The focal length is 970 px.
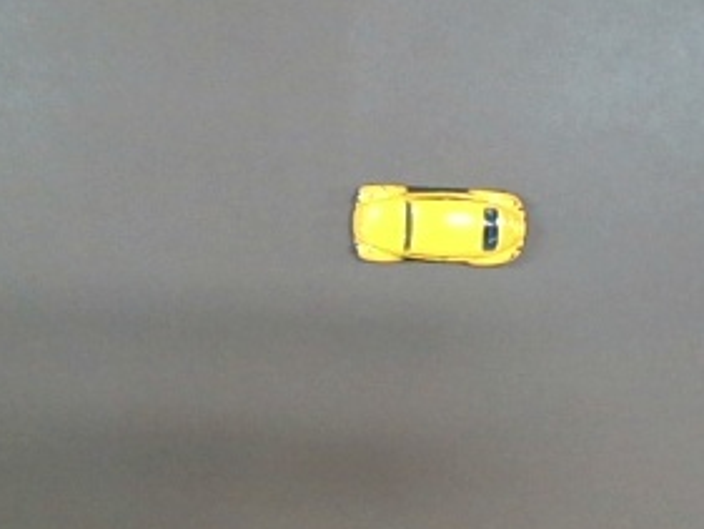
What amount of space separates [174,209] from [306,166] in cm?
9.0

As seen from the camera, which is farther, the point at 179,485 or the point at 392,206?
the point at 179,485

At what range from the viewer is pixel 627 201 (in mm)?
591

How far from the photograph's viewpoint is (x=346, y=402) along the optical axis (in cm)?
64.1

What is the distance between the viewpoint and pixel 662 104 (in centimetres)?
58.0

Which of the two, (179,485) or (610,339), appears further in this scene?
(179,485)

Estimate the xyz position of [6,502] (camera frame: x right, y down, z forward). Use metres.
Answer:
(-0.232, 0.162, 0.678)

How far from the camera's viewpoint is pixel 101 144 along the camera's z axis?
25.27 inches

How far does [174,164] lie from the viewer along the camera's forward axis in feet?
2.089

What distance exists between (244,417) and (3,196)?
209 millimetres

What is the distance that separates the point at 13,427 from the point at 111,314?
104 mm

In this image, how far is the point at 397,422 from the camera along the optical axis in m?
0.637

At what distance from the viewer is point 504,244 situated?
587 millimetres

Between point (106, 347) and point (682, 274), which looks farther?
point (106, 347)

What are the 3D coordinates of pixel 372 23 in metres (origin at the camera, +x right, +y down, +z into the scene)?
(0.014, -0.147, 0.607)

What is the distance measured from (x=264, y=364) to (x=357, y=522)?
0.122 meters

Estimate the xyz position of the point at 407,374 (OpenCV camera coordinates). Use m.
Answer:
(0.037, 0.072, 0.632)

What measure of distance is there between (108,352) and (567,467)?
310 millimetres

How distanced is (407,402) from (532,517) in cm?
11.3

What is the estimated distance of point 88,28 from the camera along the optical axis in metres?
0.634

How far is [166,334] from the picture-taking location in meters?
0.652
